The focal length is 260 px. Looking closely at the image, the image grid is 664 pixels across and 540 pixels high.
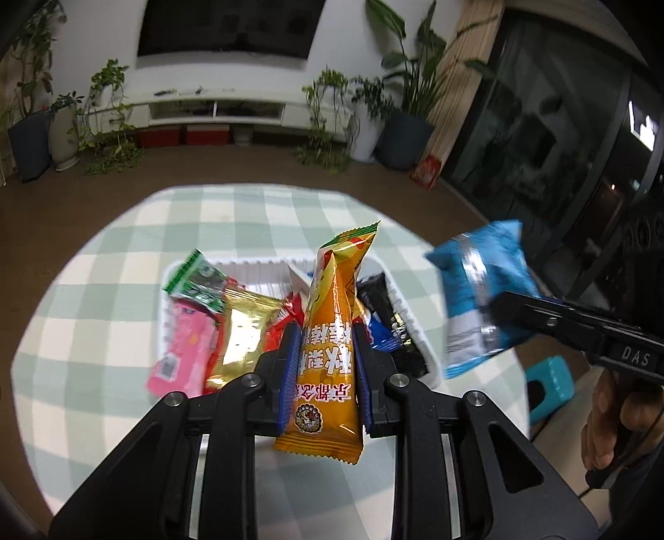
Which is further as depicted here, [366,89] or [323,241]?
[366,89]

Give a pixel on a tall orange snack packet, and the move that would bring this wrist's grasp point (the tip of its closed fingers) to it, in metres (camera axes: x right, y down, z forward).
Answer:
(332, 332), offset (0.004, -0.008, -0.029)

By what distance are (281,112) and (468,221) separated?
1.777 m

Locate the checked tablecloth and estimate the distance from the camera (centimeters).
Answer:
(104, 291), 23.0 centimeters

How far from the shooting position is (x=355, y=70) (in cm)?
173.2

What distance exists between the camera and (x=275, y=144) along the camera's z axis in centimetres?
195.6

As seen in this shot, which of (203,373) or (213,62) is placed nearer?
(203,373)

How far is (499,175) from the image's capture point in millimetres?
2147

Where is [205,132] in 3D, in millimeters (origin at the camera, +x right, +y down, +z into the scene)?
(-890, -1020, 1612)

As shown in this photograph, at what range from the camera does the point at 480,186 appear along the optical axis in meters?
2.374

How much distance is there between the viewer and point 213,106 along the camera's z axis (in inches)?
59.23

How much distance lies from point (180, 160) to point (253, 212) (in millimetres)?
1496

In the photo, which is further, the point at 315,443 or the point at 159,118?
the point at 159,118

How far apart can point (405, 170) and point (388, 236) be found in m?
2.136

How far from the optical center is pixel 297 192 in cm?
47.7

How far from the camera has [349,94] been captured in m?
1.776

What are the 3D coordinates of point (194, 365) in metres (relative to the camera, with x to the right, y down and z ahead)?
(-0.104, 0.079, 0.177)

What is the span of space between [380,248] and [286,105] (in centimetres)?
167.1

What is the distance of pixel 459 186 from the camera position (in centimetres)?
248.6
